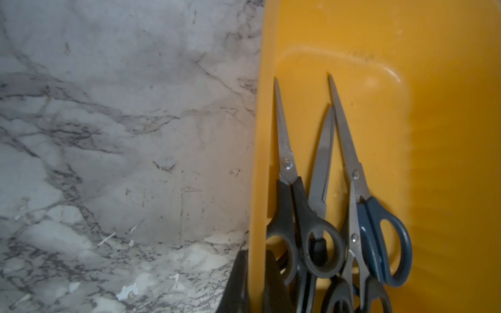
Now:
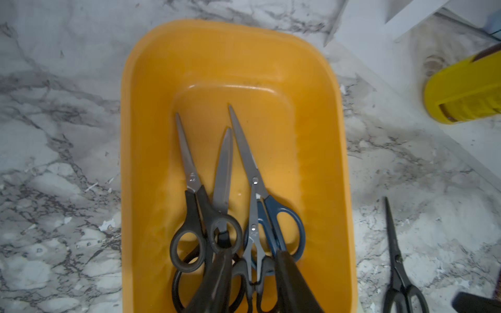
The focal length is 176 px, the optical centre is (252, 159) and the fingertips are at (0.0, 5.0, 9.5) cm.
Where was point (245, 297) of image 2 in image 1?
out of view
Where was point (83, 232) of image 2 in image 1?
[95, 302]
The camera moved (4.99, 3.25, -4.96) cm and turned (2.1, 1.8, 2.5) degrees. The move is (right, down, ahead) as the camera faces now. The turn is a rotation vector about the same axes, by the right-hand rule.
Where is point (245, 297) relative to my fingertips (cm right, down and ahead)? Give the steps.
In image 1: out of view, so can't triangulate
Estimated depth: about 17.1 cm
Right of the camera: about -0.8 cm
Down from the camera: about 12.6 cm
Offset = (right, down, depth) - fingertips = (-0.8, 12.6, 17.1) - (0.0, 5.0, 9.5) = (-0.8, 7.6, 7.6) cm
Would the fingertips close on that exact spot? no
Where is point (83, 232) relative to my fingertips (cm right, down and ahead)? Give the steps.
In image 1: (95, 302)
Lens distortion: small
Without the rotation = (95, 302) rotated by (-2.1, -1.8, -2.5) degrees = (86, 325)
Shift in y = 325 - 232 = 93 px
Pixels from centre = 325 - 159 = 166 px
Depth = (focal length * move down - pixels from centre * move ahead) / shift = (176 * 3.25 - 166 * (-4.96)) / 93 = (572 - (-823.36)) / 93 = 1395.36 / 93 = 15.0 cm
Right of the camera: about -14.5 cm
Down from the camera: about 5.8 cm
Offset = (right, down, depth) - fingertips = (-14.5, 5.8, 15.0) - (0.0, 5.0, 9.5) = (-14.5, 0.8, 5.5) cm
Would the fingertips close on that exact spot? no
